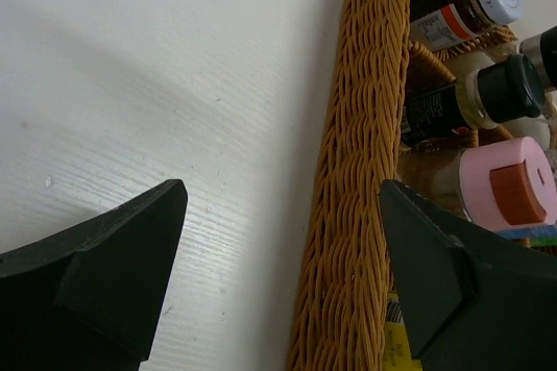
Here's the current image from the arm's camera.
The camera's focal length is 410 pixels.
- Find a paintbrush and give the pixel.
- no paintbrush in this image
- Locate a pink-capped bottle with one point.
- <504, 186>
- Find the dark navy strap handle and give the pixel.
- not found
